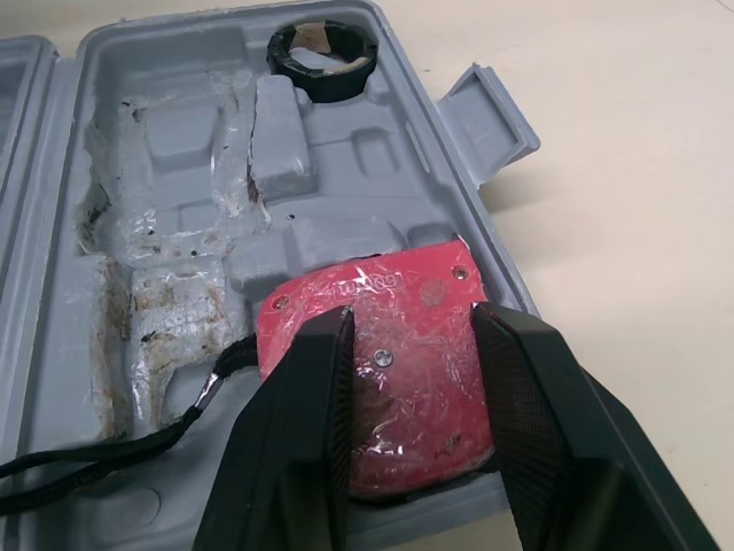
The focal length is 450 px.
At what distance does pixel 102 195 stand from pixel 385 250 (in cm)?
9.4

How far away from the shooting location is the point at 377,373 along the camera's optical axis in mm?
98

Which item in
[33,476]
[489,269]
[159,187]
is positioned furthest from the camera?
[159,187]

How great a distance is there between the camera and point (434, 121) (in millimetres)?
143

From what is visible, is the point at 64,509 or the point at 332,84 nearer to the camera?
the point at 64,509

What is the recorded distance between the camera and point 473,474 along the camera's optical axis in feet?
0.298

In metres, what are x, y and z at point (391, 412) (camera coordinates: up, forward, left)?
(-0.028, 0.094, -0.004)

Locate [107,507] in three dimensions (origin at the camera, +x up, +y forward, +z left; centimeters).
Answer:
(-5.0, 9.7, 5.7)

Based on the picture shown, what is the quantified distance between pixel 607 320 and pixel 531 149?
0.176 feet

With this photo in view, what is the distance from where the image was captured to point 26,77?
0.163 meters

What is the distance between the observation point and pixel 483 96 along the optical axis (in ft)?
0.451

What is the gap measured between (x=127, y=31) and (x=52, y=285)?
4.61 inches

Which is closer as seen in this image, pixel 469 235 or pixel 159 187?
pixel 469 235

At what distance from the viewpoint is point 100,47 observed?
0.177 metres

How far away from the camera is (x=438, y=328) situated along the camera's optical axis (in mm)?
104

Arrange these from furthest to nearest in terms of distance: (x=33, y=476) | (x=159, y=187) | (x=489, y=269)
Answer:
(x=159, y=187) > (x=489, y=269) > (x=33, y=476)

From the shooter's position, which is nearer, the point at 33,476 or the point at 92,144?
the point at 33,476

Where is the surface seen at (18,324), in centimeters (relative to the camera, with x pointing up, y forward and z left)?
(-1.2, 11.0, 8.7)

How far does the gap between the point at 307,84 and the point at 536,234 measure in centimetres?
9.9

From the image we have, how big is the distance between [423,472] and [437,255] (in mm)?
52

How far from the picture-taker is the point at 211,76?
18.6cm

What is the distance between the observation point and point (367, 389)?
9.6cm

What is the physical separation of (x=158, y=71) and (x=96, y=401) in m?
0.145
